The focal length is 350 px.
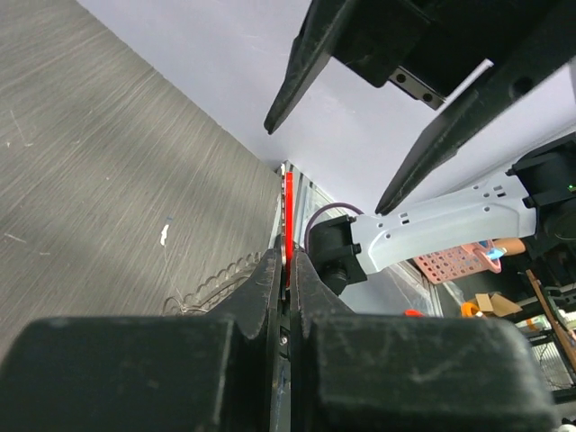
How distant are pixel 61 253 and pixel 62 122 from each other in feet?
0.549

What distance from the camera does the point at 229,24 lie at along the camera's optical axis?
0.581 m

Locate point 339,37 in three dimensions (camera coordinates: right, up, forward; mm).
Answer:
(28, 98, 191)

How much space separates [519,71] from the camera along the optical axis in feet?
0.491

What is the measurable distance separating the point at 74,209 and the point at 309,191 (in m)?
0.474

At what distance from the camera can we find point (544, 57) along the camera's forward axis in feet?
0.475

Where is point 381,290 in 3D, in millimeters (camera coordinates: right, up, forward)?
(200, -157, 759)

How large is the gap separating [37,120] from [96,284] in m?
0.199

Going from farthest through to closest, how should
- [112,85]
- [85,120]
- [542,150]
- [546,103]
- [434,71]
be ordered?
[546,103], [112,85], [85,120], [542,150], [434,71]

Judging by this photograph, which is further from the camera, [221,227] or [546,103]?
[546,103]

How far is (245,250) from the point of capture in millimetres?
521

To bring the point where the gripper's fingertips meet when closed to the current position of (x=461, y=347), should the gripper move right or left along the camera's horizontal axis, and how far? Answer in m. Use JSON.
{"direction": "right", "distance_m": 0.018}

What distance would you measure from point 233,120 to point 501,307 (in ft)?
12.805

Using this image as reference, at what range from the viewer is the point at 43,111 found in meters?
0.396

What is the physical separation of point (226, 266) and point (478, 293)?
4.293 meters

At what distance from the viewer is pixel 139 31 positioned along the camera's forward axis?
0.590m

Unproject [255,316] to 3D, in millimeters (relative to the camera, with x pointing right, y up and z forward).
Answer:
(-7, -22, 79)

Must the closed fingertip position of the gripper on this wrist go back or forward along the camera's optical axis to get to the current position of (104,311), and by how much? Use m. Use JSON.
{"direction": "forward", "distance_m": 0.186}

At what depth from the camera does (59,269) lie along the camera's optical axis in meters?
0.325

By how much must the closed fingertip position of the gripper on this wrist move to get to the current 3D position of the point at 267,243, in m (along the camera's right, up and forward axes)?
(-0.030, -0.025, 0.417)

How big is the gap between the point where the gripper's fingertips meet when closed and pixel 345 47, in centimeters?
13.3

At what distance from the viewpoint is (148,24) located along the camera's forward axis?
590 mm

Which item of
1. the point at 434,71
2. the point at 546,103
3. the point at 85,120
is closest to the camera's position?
the point at 434,71

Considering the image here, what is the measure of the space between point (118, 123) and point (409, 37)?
406 mm

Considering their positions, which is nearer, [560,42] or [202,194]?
[560,42]

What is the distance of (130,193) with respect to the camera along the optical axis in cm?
42.4

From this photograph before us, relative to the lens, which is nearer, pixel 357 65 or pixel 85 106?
pixel 357 65
